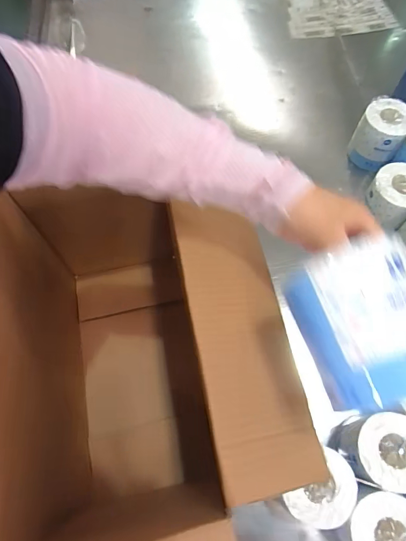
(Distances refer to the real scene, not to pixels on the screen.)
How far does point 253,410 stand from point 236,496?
7.0 centimetres

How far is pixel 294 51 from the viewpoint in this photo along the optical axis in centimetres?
98.8

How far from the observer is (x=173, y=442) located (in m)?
0.594

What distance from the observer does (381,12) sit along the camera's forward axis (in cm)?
102.2

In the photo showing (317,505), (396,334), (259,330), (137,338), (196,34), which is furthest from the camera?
(196,34)

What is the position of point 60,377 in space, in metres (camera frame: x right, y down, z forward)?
(-0.237, 0.177, 0.600)

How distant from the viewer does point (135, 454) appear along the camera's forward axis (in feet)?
1.927

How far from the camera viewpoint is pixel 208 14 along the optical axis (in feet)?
3.351

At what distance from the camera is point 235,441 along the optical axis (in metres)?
0.313

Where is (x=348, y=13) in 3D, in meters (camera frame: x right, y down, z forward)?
(0.403, -0.709, 1.020)

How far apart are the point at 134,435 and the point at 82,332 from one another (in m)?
0.207

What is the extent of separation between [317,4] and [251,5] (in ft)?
0.608

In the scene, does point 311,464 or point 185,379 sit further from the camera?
point 185,379

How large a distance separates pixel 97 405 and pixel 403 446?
0.471 meters

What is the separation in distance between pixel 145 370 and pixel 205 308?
331 millimetres

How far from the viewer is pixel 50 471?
52.9 centimetres

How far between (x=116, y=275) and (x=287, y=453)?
493 mm

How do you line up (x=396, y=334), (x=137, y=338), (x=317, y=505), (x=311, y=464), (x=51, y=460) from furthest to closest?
(x=137, y=338) > (x=51, y=460) > (x=317, y=505) > (x=311, y=464) > (x=396, y=334)

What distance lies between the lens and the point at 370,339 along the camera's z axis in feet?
0.823

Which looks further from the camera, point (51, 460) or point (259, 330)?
point (51, 460)

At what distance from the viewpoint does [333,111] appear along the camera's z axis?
36.40 inches

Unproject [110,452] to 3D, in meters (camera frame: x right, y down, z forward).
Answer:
(-0.150, 0.296, 0.586)
